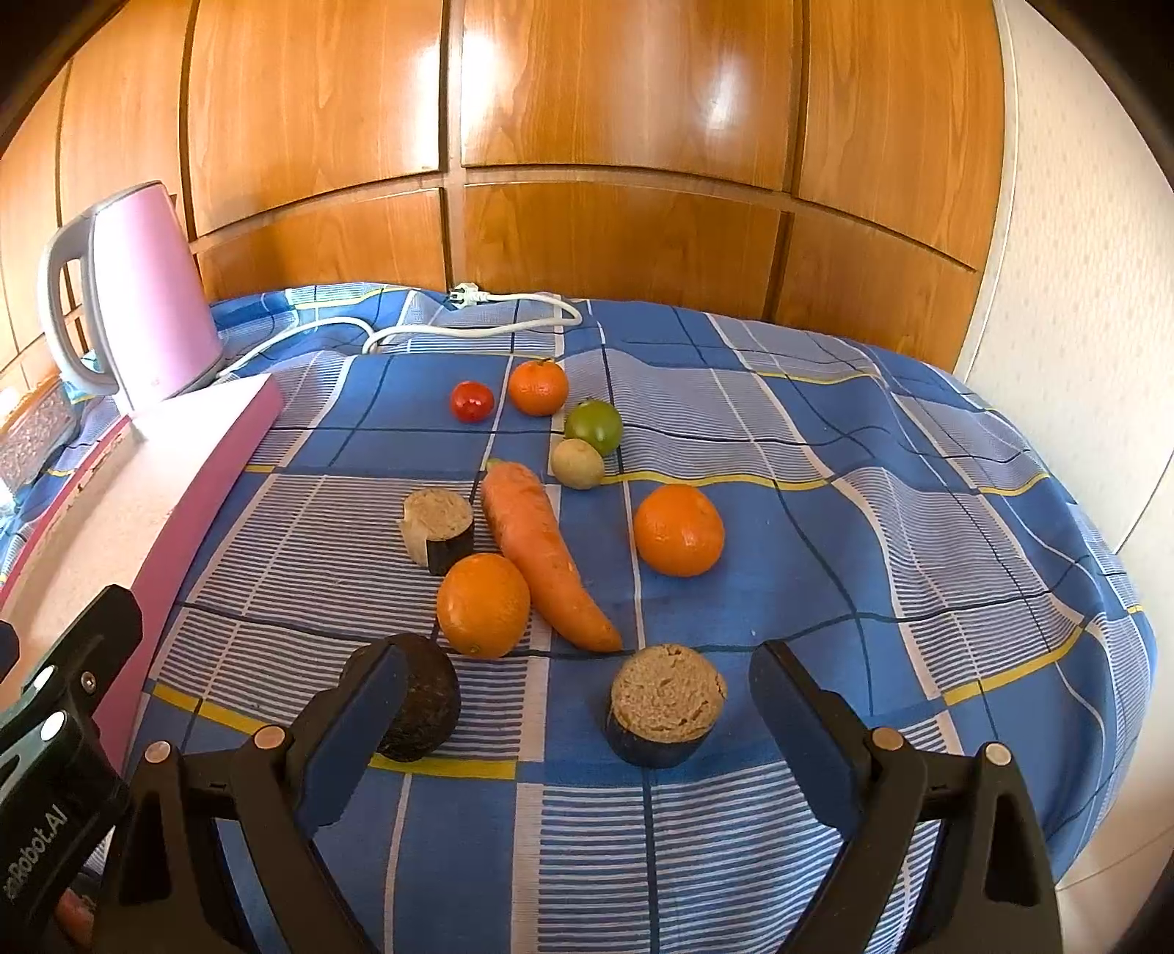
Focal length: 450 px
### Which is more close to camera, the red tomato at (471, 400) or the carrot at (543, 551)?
The carrot

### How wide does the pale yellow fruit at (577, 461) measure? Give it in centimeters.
2.8 cm

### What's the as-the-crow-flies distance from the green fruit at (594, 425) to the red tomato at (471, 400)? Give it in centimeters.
8.5 cm

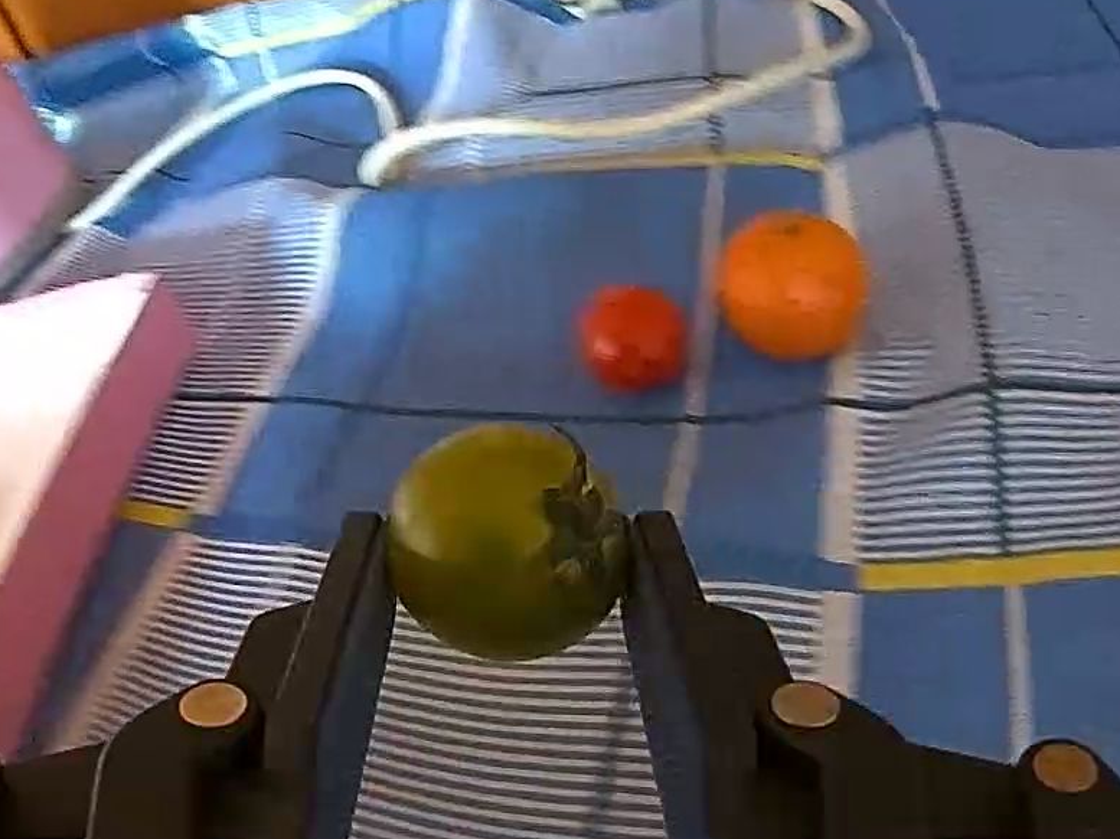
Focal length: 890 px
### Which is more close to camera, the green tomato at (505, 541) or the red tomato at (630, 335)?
The green tomato

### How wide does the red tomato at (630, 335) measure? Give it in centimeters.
2.9 cm

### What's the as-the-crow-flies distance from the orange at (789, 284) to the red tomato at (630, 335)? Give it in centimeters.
4.2 cm

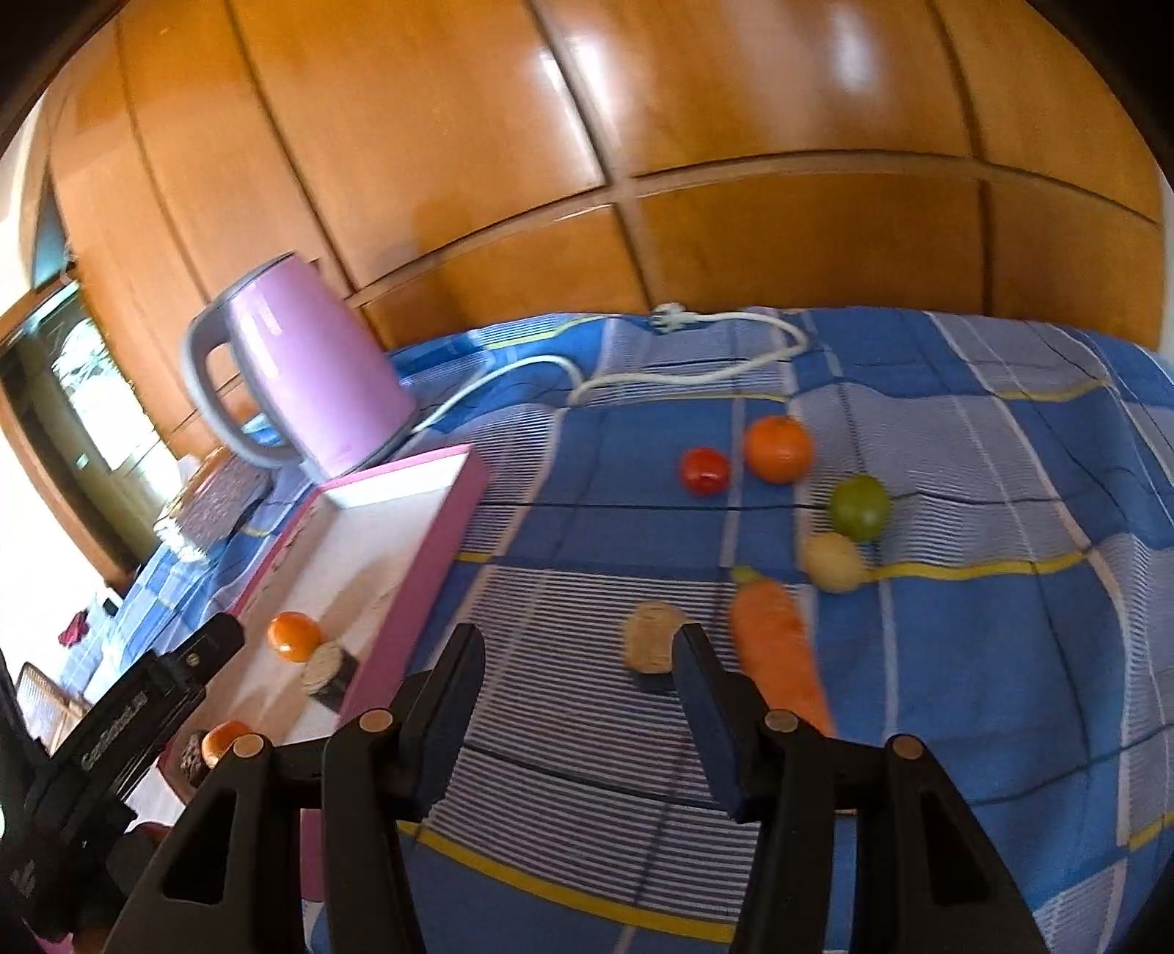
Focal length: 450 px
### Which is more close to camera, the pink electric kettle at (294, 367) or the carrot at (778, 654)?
The carrot

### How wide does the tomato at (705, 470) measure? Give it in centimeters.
2.9 cm

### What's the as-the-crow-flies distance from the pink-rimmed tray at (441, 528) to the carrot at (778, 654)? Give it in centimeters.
19.8 cm

